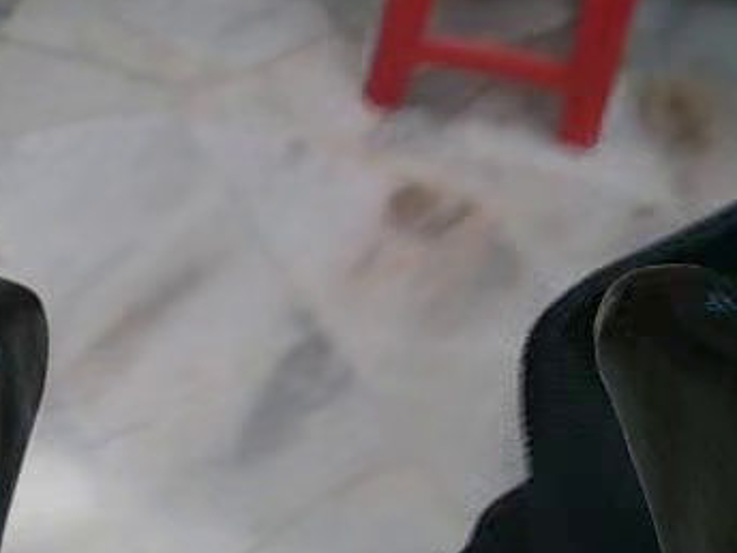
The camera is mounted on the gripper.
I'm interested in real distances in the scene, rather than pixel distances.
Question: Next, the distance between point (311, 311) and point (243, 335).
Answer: 8.3 cm

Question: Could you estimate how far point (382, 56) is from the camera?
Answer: 114.6 cm

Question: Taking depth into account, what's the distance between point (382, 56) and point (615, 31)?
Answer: 28.8 cm

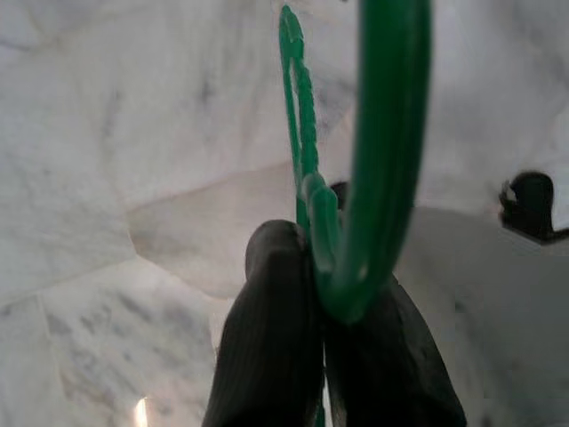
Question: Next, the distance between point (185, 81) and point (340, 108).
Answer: 25.3 cm

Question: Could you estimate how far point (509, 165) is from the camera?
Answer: 58.6 cm

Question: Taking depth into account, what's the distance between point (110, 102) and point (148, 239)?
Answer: 23.9 cm

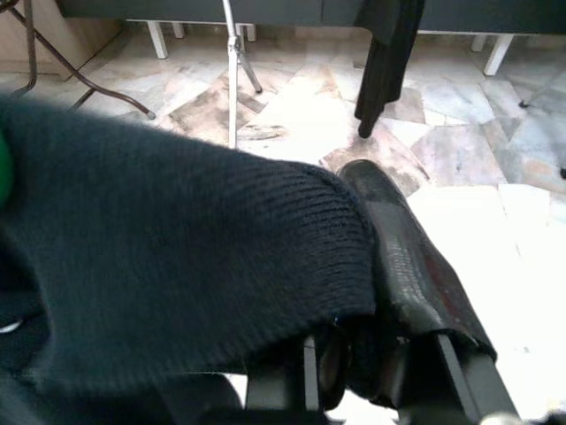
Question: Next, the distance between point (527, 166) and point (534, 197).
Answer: 12.8 cm

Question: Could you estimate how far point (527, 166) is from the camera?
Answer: 105.8 cm

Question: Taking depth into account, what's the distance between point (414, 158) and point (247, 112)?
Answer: 61.1 cm

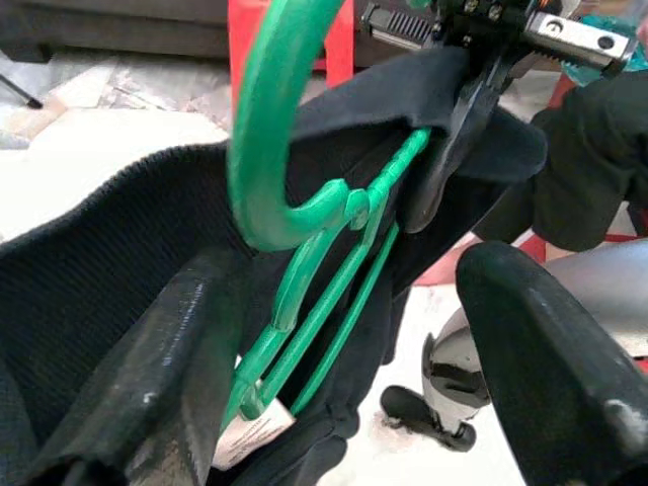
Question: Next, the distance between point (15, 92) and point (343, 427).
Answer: 134.2 cm

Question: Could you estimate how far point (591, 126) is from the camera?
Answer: 51.7 cm

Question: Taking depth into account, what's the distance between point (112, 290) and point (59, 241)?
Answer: 1.5 cm

